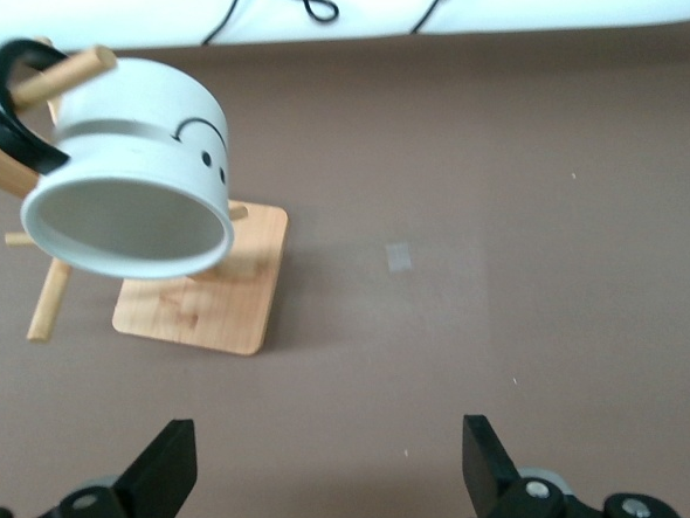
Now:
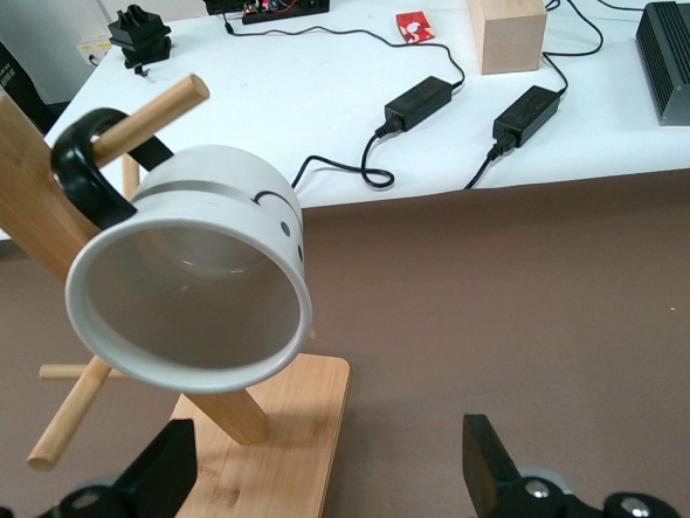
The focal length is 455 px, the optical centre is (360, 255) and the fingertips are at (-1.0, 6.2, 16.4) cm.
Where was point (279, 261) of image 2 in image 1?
[201, 200]
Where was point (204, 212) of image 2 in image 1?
[129, 163]
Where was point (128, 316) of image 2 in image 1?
[78, 225]
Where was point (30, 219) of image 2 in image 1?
out of view
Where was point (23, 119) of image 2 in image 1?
out of view
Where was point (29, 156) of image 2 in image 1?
out of view
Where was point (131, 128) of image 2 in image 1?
[44, 89]
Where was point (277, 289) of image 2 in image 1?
[203, 211]
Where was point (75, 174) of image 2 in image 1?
out of view
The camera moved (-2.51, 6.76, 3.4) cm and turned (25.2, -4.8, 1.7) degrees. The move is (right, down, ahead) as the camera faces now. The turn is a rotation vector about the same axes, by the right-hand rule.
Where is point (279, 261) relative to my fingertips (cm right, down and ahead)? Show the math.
Same point in image 1: (201, 200)
Lens distortion: small
Without the rotation = (201, 200) rotated by (-25.2, 4.8, -1.7) degrees = (238, 409)
Disparity in y = 409 - 261 = 148 px
Pixels from centre = 409 - 255 = 154 px
Depth = (focal length * move down - pixels from centre * move ahead) / disparity = (455 * 6.76 - 154 * 3.4) / 148 = (3075.8 - 523.6) / 148 = 2552.2 / 148 = 17.2 cm
Right of the camera = (x - centre x) * depth / focal length = (279 - 360) * 17.2 / 455 = -3.1 cm
Down from the camera = (y - centre y) * depth / focal length = (261 - 255) * 17.2 / 455 = 0.2 cm
From the fingertips = (right, down, depth) - fingertips = (-3.1, 0.2, 17.2) - (-1.0, 6.2, 16.4) = (-2.1, -6.0, 0.8) cm
Would closing now pinch that exact spot? no
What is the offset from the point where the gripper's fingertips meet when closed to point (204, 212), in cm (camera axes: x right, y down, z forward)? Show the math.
Same point in image 1: (129, 163)
Lens distortion: small
Without the rotation = (129, 163) rotated by (-25.2, 4.8, -1.7) degrees = (173, 373)
Disparity in y = 373 - 212 = 161 px
Pixels from centre = 373 - 255 = 118 px
Depth = (focal length * move down - pixels from centre * move ahead) / disparity = (455 * 6.76 - 118 * 3.4) / 161 = (3075.8 - 401.2) / 161 = 2674.6 / 161 = 16.6 cm
Right of the camera = (x - centre x) * depth / focal length = (204 - 360) * 16.6 / 455 = -5.7 cm
Down from the camera = (y - centre y) * depth / focal length = (212 - 255) * 16.6 / 455 = -1.6 cm
From the fingertips = (right, down, depth) - fingertips = (-5.7, -1.6, 16.6) - (-1.0, 6.2, 16.4) = (-4.7, -7.8, 0.2) cm
Would closing now pinch that exact spot? no
